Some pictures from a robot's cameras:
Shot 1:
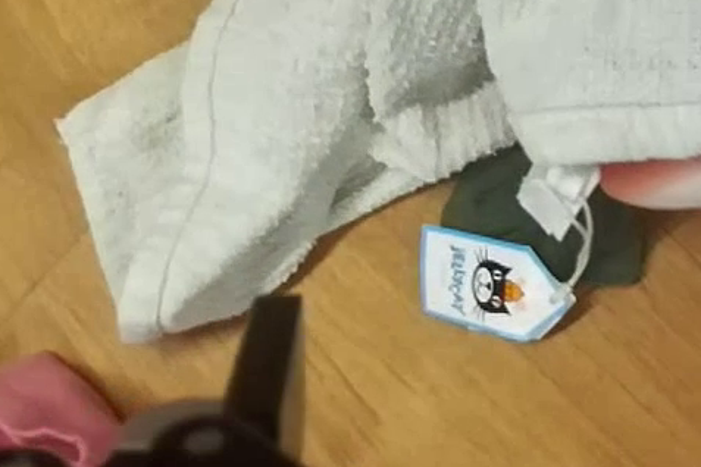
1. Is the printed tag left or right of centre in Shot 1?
Right.
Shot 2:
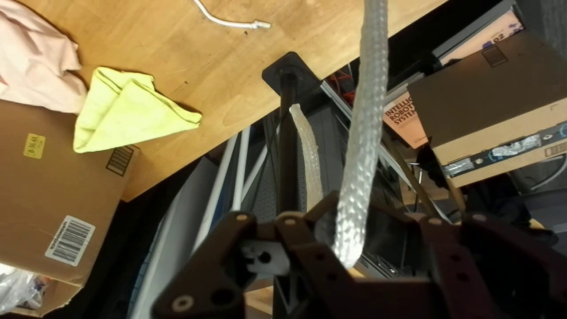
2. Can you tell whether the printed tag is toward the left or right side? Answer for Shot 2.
Left.
